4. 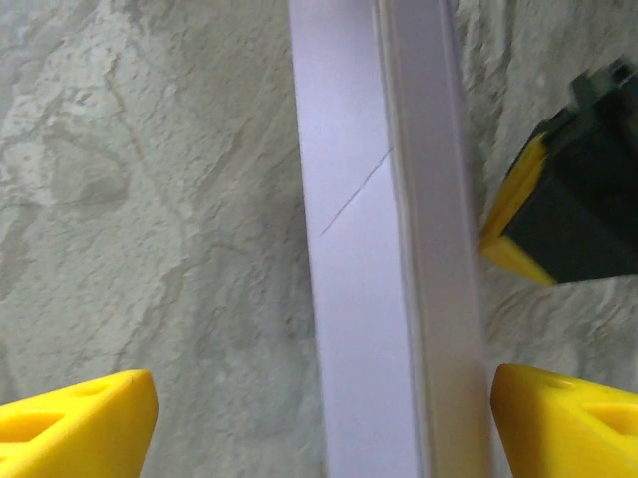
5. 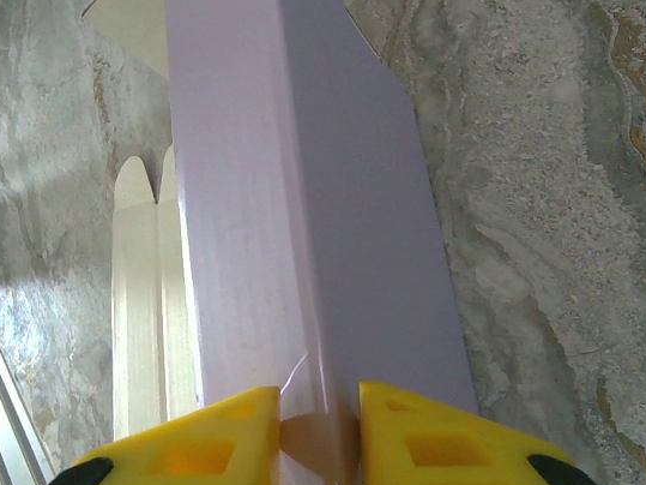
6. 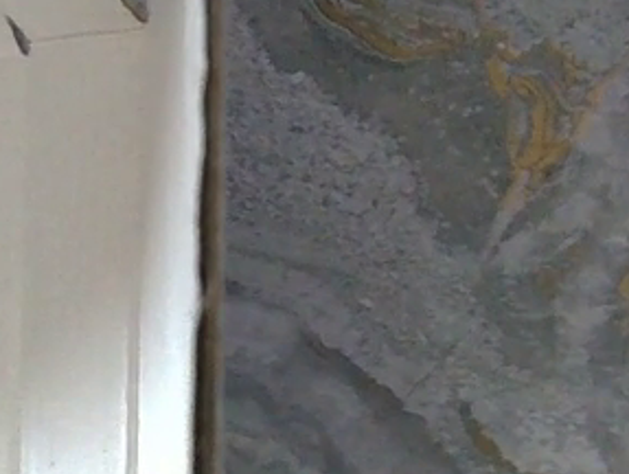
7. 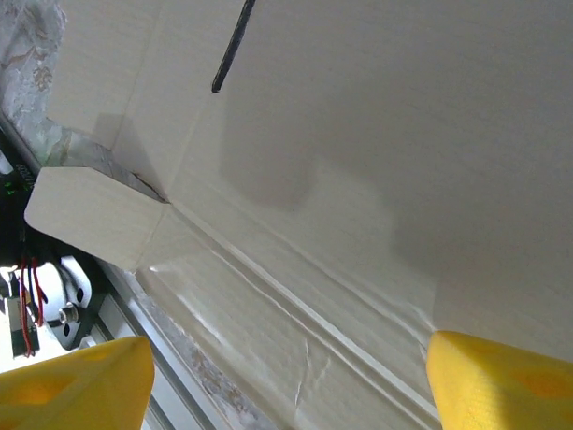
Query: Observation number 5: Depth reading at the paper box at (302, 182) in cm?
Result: about 10.2 cm
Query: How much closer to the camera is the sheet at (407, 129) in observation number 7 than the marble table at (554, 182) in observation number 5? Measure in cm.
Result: 9.5 cm
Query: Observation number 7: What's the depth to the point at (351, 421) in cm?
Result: about 14.0 cm
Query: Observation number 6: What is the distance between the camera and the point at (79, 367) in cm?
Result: about 22.1 cm
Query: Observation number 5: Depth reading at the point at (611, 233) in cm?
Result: about 19.8 cm
